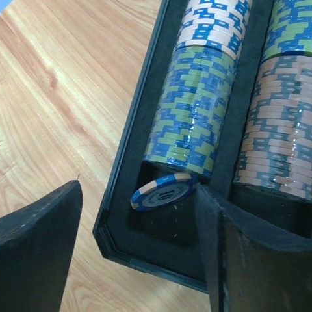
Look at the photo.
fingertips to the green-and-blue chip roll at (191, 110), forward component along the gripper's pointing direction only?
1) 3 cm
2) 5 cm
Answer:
1)
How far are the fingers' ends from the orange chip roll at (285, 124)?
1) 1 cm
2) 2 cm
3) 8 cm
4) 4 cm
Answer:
3)
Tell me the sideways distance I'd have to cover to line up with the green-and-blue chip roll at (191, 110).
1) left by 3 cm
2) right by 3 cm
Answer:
2)
